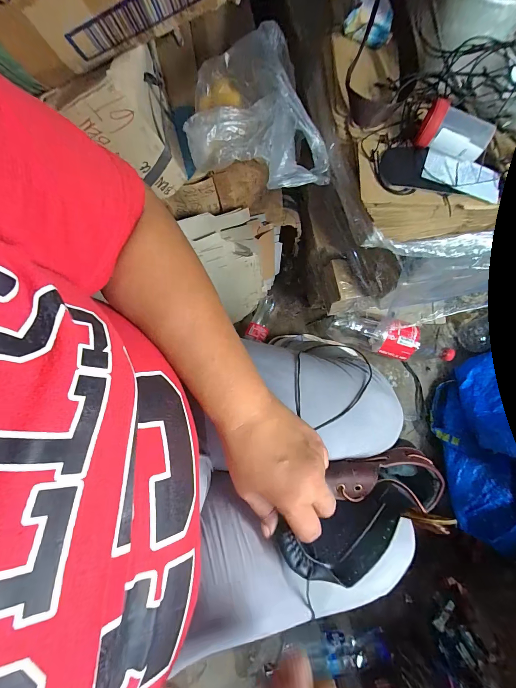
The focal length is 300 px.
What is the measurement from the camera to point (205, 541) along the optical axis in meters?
0.29

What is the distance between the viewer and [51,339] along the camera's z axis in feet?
0.43

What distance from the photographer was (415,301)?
0.61 m

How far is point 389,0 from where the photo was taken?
0.33 meters

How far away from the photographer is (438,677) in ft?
1.83

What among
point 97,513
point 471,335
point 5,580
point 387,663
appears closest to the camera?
point 5,580

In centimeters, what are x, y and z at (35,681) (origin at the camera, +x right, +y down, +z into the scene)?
(-7.9, 12.0, 10.8)

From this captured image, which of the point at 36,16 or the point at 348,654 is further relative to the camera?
the point at 348,654

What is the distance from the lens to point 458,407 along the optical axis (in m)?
0.69

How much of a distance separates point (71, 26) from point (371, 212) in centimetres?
34.5

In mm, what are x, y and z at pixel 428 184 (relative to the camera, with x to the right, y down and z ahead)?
(193, -181, 344)

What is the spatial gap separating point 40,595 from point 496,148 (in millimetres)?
557

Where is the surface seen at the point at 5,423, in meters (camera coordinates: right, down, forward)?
(-0.096, 0.030, 0.115)

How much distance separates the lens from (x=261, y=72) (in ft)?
1.20

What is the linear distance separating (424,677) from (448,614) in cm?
11.6

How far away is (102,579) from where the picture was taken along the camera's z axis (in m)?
0.14

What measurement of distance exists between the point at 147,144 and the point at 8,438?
1.288ft

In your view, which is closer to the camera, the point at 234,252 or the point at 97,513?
the point at 97,513

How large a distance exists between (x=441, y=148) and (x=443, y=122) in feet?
0.08

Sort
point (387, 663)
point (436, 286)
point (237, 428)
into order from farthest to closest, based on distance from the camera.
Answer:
1. point (387, 663)
2. point (436, 286)
3. point (237, 428)

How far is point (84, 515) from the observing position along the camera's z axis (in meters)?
0.13

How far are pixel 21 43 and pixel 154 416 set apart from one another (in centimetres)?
36.2

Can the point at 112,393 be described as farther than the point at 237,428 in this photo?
No
